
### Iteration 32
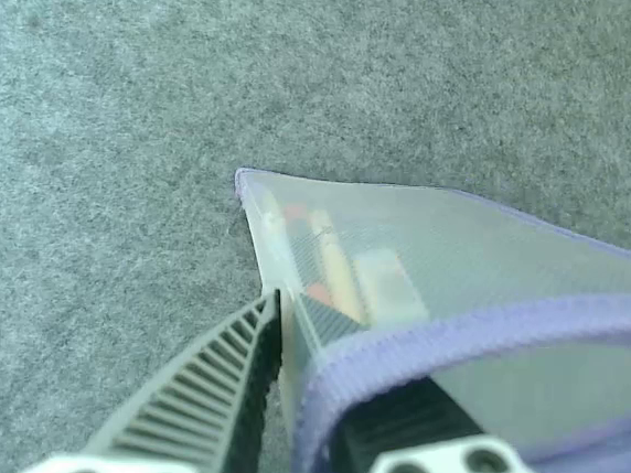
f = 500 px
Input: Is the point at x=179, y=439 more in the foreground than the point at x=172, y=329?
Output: yes
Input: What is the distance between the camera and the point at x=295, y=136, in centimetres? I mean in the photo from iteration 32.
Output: 28.7 centimeters, roughly.
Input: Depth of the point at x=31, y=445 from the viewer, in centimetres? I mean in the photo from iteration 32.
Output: Estimated at 25.1 centimeters.

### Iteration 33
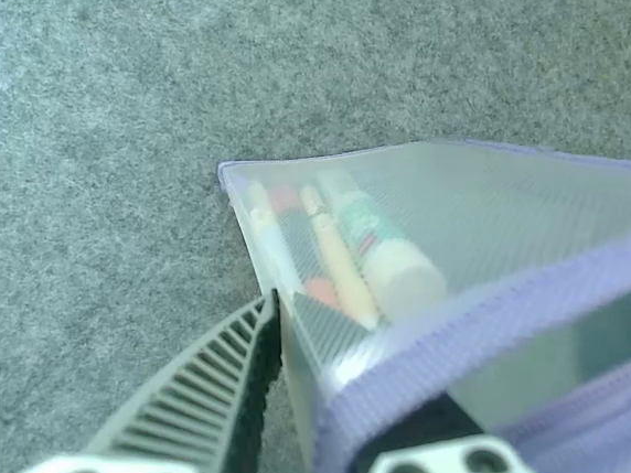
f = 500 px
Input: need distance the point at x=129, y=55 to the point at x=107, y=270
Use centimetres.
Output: About 11.1 centimeters.
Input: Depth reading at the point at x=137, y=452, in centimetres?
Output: Approximately 8.0 centimeters.
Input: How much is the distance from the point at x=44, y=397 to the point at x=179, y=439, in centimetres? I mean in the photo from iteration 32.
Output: That's roughly 20.7 centimeters.
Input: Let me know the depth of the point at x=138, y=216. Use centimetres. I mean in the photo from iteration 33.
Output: Maybe 25.8 centimeters.

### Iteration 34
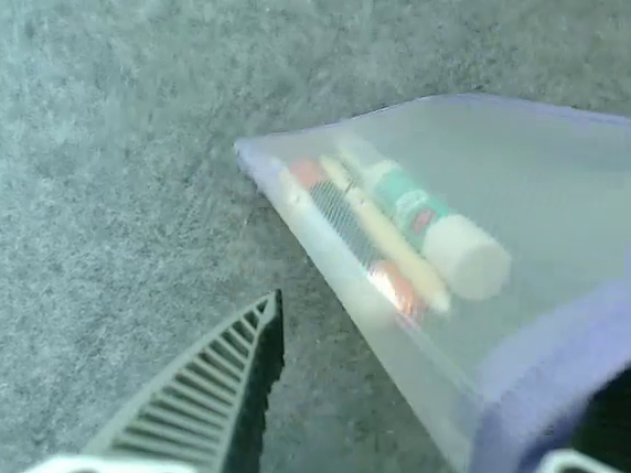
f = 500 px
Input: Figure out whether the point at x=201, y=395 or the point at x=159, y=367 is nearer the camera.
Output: The point at x=201, y=395.
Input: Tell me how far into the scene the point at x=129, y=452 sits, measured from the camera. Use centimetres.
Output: 8.1 centimeters, roughly.

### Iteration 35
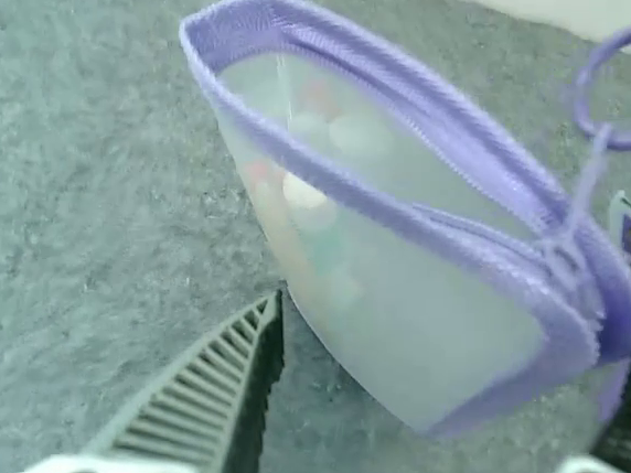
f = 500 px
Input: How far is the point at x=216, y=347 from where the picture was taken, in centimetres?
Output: Close to 10.2 centimeters.

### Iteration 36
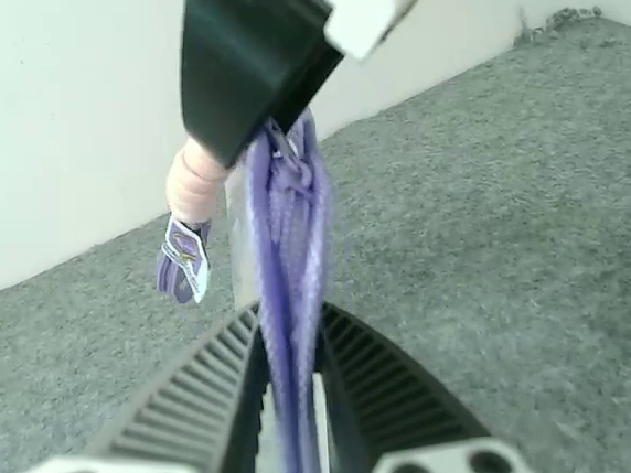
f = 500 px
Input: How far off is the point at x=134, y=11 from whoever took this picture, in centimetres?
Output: About 42.3 centimeters.
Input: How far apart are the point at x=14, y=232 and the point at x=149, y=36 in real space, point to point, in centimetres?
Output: Approximately 21.3 centimeters.
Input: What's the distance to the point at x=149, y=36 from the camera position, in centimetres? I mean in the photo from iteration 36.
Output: The depth is 43.8 centimeters.
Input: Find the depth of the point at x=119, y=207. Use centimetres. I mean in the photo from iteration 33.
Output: Approximately 25.6 centimeters.
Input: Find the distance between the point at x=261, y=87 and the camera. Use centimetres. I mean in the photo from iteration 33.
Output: 27.3 centimeters or so.
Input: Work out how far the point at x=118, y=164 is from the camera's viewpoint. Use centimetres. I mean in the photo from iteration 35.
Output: Close to 31.3 centimeters.
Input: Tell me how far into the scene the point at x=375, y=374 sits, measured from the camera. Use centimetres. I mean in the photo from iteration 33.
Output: Roughly 9.2 centimeters.
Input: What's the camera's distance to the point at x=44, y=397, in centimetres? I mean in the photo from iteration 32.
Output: 25.3 centimeters.
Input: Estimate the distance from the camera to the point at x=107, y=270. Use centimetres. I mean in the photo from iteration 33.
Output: Depth: 25.4 centimeters.
